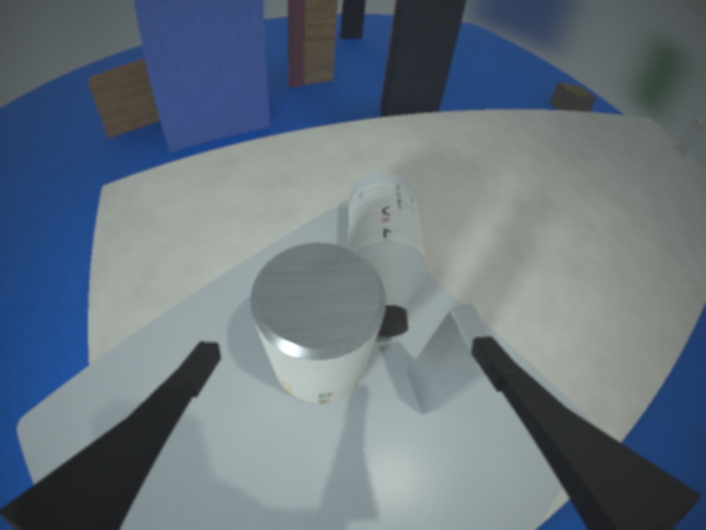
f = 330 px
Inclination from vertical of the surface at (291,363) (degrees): 0
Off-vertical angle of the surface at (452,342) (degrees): 0
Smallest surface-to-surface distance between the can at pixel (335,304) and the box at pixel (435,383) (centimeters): 3.5
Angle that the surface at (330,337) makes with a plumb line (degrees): 90
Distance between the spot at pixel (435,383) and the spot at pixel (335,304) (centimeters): 9.5
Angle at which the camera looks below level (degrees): 53
